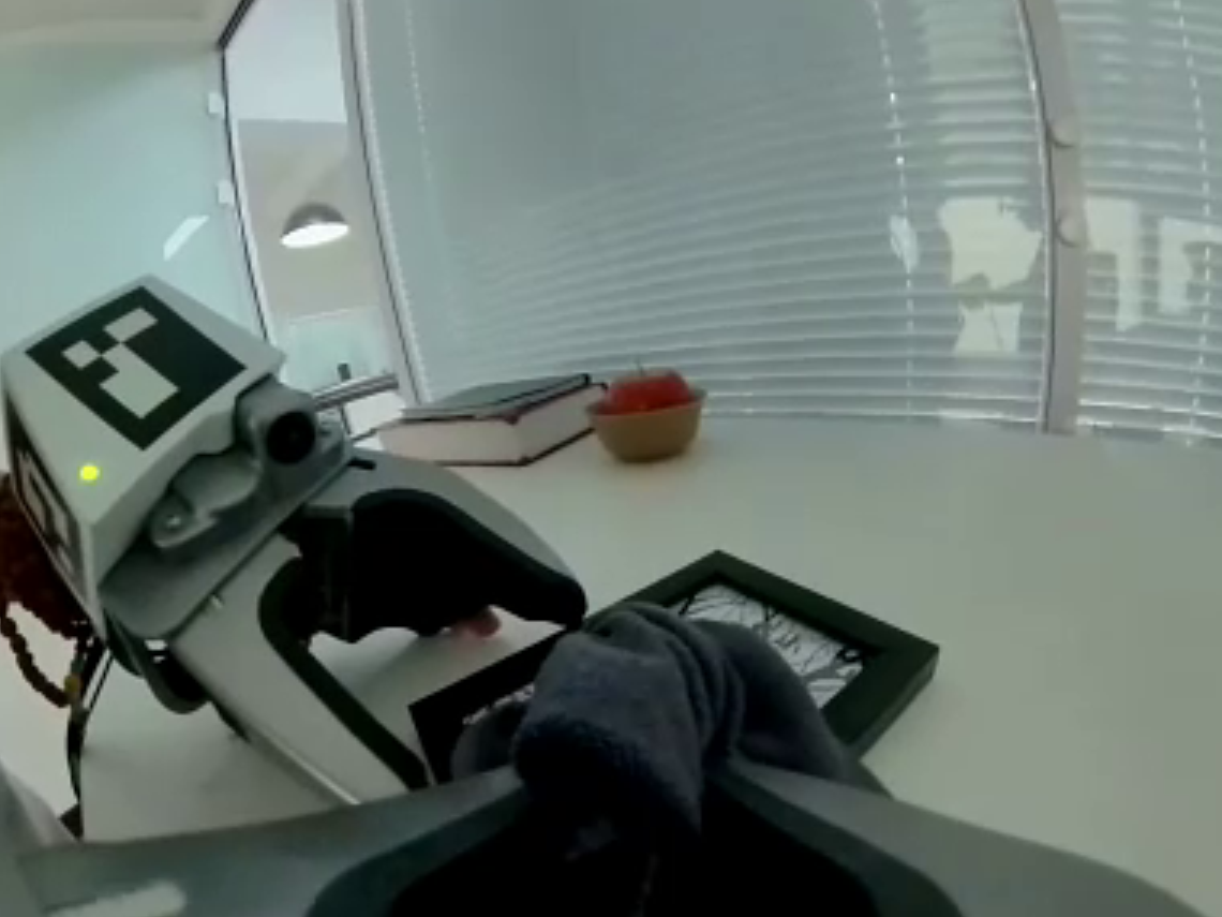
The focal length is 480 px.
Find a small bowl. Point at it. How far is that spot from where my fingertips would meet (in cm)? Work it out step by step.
Where the fingertips would meet: pixel (624, 754), depth ≈ 10.7 cm
Small bowl: pixel (638, 439), depth ≈ 41.4 cm
Ahead = object depth − fingertip depth = 41.4 − 10.7 = 30.7 cm
Right of the fingertips ≈ -0.7 cm
Down from the fingertips ≈ -12.8 cm
Distance = √(ahead² + right² + down²) = √(30.7² + (-0.7)² + (-12.8)²) = 33.3 cm
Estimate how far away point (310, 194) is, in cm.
162.6
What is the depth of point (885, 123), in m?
0.40
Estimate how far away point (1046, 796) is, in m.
0.10
